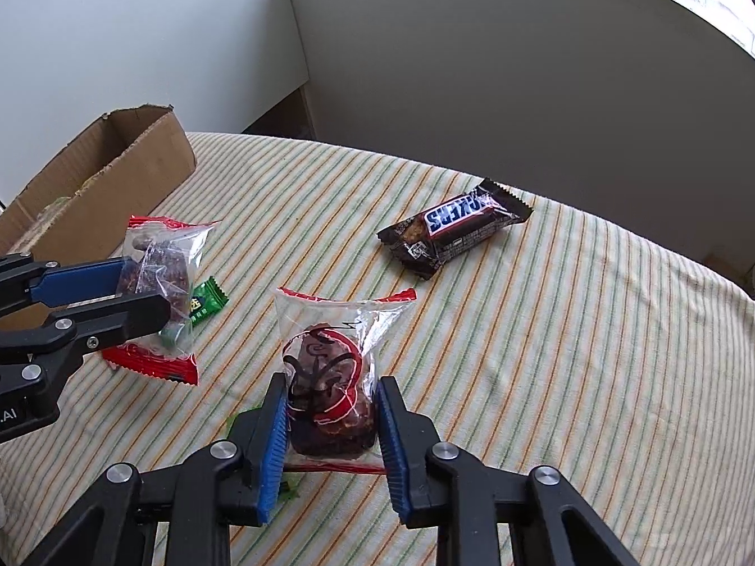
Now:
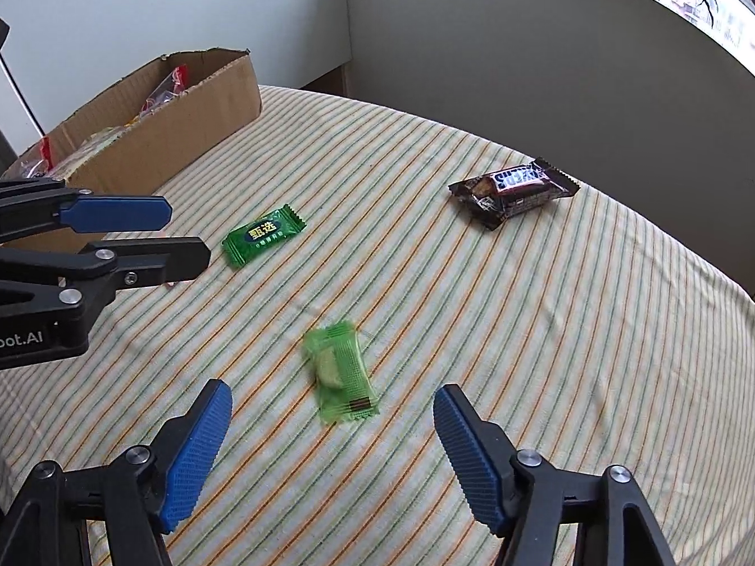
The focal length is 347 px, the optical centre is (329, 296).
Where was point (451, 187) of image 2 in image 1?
[380, 234]
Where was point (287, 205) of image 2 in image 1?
[212, 277]
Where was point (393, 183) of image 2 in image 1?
[319, 237]
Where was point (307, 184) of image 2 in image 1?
[233, 249]
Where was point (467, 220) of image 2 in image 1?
[398, 273]
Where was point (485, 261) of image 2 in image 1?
[416, 320]
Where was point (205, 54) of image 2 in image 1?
[138, 111]
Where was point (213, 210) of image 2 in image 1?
hidden
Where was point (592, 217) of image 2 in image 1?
[551, 240]
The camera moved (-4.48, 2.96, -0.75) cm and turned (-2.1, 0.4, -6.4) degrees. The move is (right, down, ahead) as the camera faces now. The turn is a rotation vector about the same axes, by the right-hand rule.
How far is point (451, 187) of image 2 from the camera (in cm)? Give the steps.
Same point in image 1: (380, 234)
Lens distortion: too large to triangulate
Depth by eye ≈ 20.0 cm
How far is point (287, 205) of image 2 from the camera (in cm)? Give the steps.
Same point in image 1: (212, 277)
Lens distortion: small
Without the rotation = (212, 277) rotated by (2.1, -0.4, 6.4) degrees = (212, 251)
Parallax in x = 212 - 287 = -75 px
Pixels from centre = 212 - 329 = -117 px
Depth = (focal length · move right - pixels from centre · move ahead) / parallax = (347 · (-4.48) - (-117) · (-0.75)) / (-75) = (-1554.56 - 87.75) / (-75) = -1642.31 / (-75) = 21.9 cm
